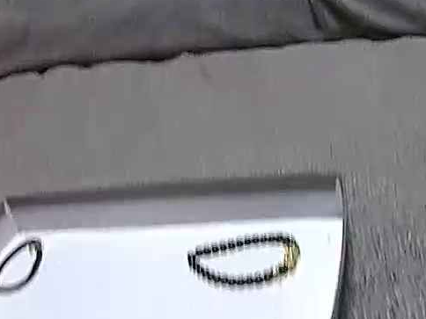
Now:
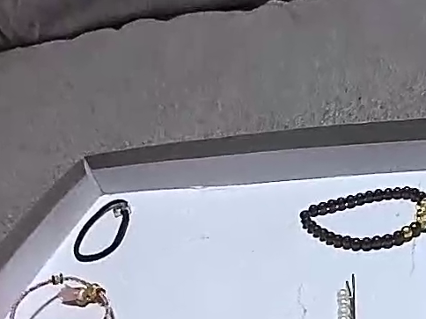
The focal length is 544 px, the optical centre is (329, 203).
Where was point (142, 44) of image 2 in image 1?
[63, 90]
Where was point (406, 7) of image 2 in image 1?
[306, 65]
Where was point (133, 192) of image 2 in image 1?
[46, 232]
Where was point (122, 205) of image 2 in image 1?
[36, 243]
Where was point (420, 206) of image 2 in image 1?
[288, 250]
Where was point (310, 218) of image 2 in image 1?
[195, 258]
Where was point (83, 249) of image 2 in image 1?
[1, 280]
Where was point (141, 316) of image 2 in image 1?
out of view
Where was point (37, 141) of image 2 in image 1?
out of view
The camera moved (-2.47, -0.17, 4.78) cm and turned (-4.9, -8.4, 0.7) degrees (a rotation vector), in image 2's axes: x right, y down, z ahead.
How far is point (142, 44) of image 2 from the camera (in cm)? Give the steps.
Same point in image 1: (63, 90)
Lens distortion: too large to triangulate
Estimated depth ≈ 69.4 cm
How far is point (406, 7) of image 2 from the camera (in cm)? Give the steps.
Same point in image 1: (306, 65)
Lens distortion: too large to triangulate
Estimated depth ≈ 59.5 cm
